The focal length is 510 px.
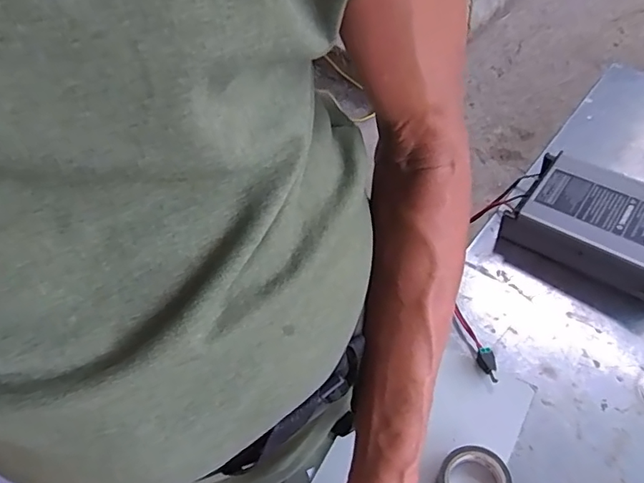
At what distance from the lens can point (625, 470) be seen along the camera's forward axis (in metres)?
0.391

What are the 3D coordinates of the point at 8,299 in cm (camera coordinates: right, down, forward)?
(-13.2, 2.5, 23.1)

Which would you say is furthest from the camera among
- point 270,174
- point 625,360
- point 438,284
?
point 625,360

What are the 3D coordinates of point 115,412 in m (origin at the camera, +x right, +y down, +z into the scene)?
(-0.096, 0.080, 0.246)

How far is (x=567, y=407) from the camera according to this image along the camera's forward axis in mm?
430

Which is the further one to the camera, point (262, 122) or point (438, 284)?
point (438, 284)

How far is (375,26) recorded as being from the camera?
10.04 inches

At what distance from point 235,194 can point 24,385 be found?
0.416 ft

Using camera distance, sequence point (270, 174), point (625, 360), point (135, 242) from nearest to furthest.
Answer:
point (135, 242) < point (270, 174) < point (625, 360)

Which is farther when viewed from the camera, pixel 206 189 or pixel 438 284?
pixel 438 284

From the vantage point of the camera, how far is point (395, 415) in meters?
0.317

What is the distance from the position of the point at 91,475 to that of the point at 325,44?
0.793 feet

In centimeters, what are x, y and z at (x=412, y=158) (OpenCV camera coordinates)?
(6.1, -5.4, 33.9)

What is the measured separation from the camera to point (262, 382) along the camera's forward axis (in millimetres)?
269

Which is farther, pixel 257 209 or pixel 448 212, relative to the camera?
pixel 448 212

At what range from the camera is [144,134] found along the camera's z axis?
0.642 feet

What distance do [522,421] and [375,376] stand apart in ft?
0.603

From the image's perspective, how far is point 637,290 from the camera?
0.472 metres

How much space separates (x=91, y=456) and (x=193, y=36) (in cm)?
20.1

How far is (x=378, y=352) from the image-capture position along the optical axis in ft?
1.108

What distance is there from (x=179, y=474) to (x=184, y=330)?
0.097m

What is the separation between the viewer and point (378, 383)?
32.9cm

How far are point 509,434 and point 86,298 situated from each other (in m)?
0.354
